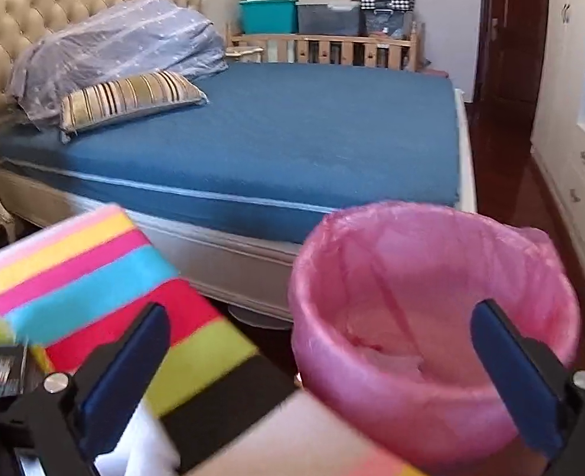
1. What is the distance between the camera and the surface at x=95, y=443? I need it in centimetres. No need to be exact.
6 centimetres.
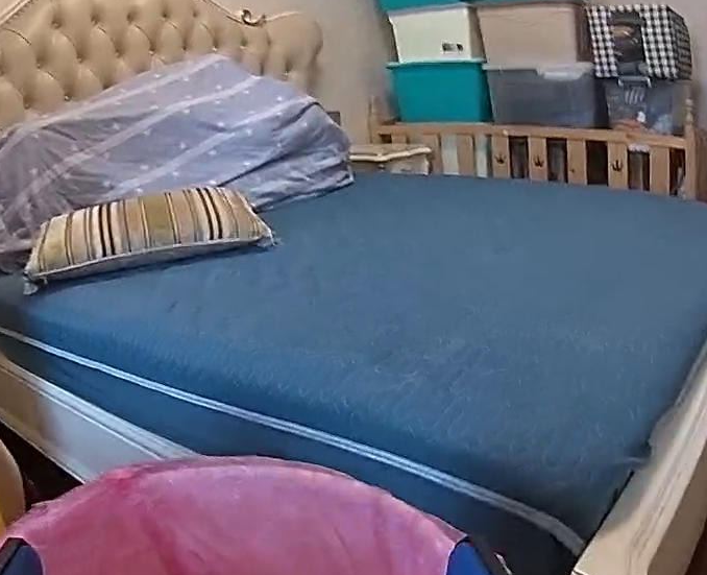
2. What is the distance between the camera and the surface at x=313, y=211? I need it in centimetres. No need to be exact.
183 centimetres.
